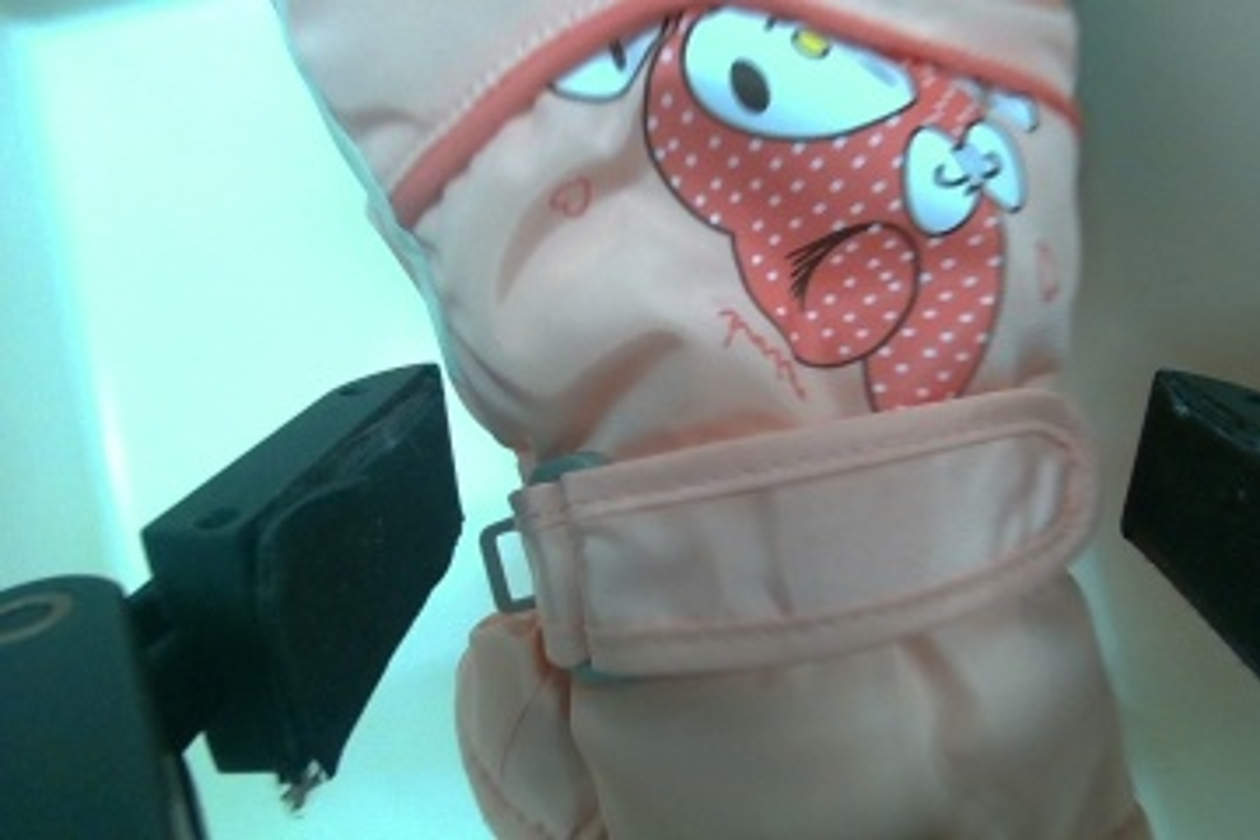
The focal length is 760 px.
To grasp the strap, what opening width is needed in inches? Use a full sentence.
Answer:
From the image, the width of the strap is estimated at 0.8 inches.
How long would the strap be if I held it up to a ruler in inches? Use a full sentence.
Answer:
The actual length of the strap is close to 2.2 inches.
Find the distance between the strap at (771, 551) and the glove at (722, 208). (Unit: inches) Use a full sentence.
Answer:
Measured in 3D, the distance from the strap at (771, 551) to the glove at (722, 208) is 1.5 inches.
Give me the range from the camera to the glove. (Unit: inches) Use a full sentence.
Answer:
The glove sits 3.2 inches from the camera.
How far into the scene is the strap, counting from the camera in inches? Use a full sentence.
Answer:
From the viewpoint of this photo, the strap is 2.6 inches away.
